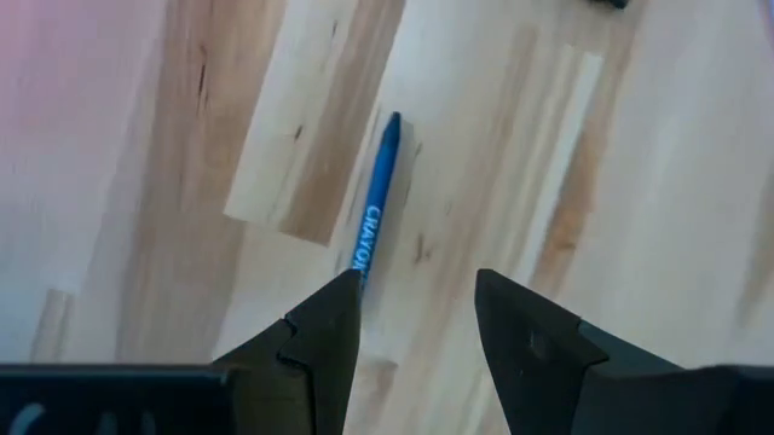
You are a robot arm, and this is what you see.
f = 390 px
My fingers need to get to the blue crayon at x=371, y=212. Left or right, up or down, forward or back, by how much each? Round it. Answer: 1 inch to the left, 0 inches up, 2 inches forward
